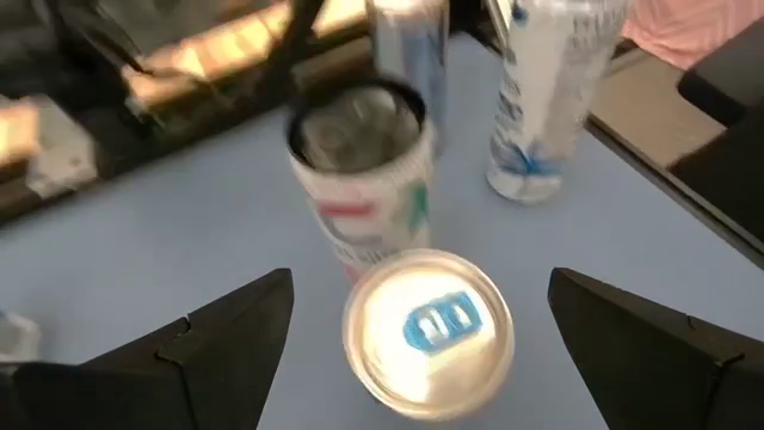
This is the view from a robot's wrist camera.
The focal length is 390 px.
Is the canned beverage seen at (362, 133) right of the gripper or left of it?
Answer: Left.
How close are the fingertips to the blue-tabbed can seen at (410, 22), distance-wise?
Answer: 0.186 m.
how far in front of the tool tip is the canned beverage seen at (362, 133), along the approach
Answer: 0.050 m.
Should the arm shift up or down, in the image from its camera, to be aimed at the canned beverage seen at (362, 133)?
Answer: Up.
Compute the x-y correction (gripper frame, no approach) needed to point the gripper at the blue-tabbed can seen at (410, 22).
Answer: 0.004 m to the right and 0.088 m up.
